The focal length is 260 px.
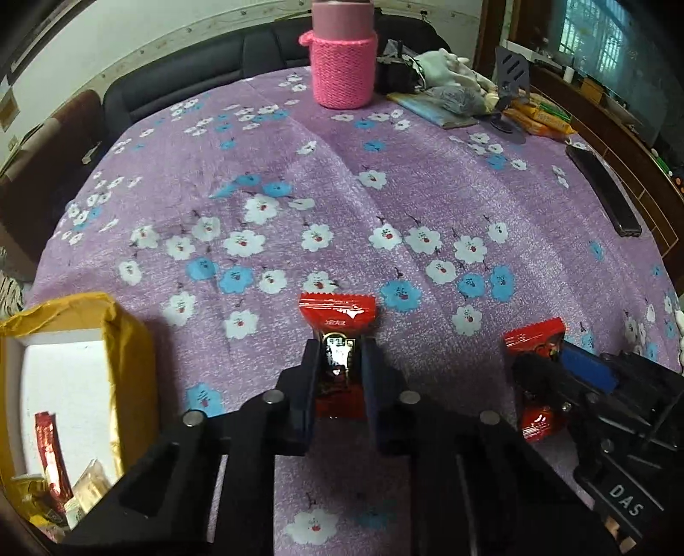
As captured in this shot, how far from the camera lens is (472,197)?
18.5cm

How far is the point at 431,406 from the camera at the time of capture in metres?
0.073

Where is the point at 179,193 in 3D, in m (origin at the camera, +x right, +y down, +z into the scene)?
(-0.147, -0.081, 0.200)

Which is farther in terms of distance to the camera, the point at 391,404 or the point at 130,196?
the point at 130,196

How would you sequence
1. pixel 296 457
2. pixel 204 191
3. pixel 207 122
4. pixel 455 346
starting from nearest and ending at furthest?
1. pixel 296 457
2. pixel 455 346
3. pixel 204 191
4. pixel 207 122

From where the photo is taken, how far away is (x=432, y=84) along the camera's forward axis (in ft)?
0.943

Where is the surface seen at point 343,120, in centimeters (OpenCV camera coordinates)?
(0.5, -17.7, 25.1)

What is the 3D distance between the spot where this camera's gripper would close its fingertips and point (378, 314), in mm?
29

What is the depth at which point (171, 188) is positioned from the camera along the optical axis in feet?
0.675

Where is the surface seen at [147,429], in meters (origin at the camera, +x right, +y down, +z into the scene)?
(-0.097, 0.075, 0.091)

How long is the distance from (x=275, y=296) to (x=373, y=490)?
11.5 centimetres

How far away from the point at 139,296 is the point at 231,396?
0.326 ft

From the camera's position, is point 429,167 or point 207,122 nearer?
point 429,167

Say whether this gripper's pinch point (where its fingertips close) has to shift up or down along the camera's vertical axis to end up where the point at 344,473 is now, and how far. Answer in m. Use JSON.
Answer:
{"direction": "down", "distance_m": 0.055}

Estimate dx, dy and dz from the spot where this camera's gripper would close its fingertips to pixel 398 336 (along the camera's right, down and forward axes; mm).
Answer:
(31, -6, 3)

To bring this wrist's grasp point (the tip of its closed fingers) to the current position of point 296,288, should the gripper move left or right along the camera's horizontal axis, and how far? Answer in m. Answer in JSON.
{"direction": "left", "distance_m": 0.024}

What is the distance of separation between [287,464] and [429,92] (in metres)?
0.397

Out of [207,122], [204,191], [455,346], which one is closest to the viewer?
[455,346]

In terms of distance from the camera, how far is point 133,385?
0.093m

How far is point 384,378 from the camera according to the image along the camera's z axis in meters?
0.090

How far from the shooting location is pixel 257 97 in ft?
1.010

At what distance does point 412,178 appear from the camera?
19.2cm

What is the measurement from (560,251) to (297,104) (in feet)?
1.108

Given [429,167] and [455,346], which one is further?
[429,167]

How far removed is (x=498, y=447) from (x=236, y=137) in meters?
0.324

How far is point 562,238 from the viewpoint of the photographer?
168 millimetres

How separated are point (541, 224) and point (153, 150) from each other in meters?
0.451
